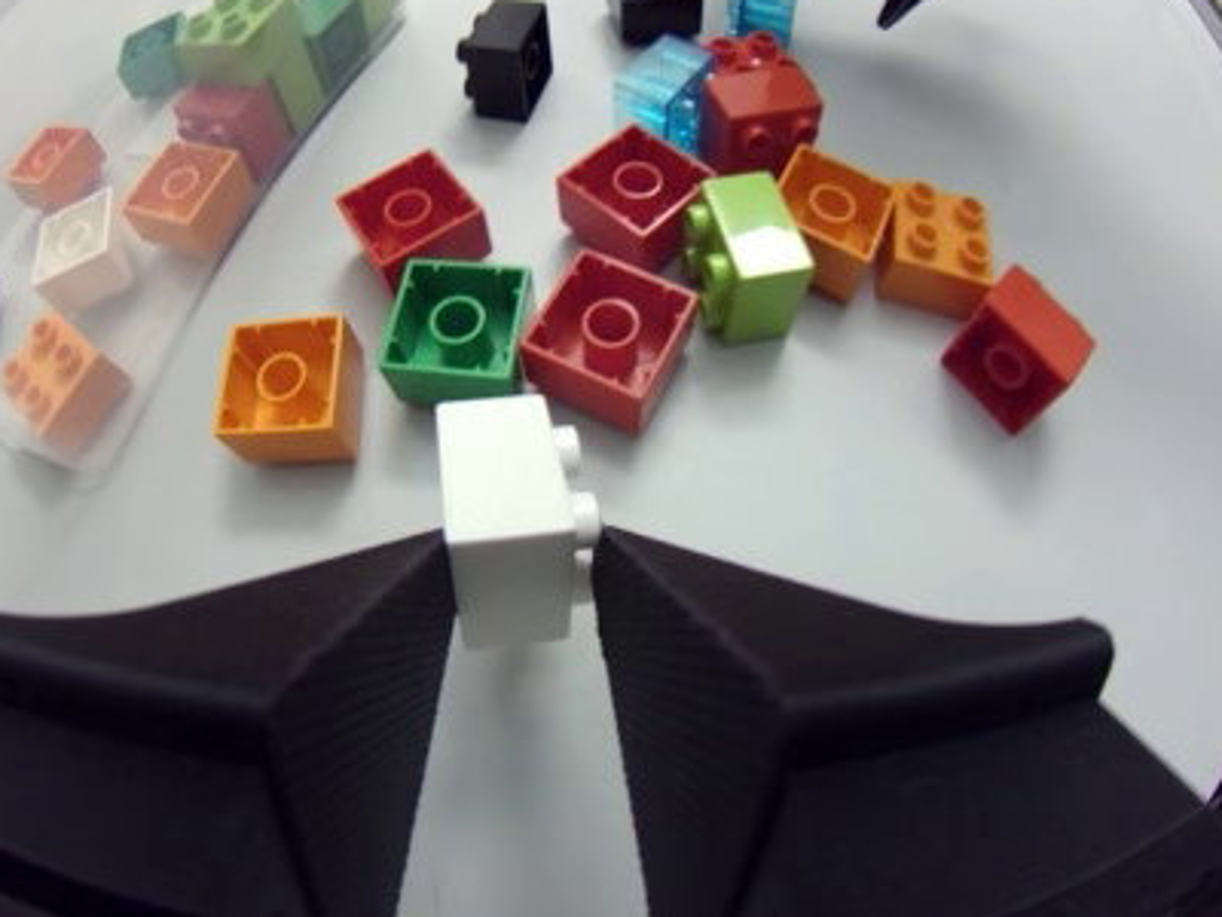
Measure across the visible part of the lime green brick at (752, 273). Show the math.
Physical size ≈ 4.2 cm
Edges: (719, 177), (773, 333)
Apparent size = √((773 − 719)² + (333 − 177)²) = 165 px
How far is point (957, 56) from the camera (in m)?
0.232
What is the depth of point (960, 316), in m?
0.171
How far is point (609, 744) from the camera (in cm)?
13.3
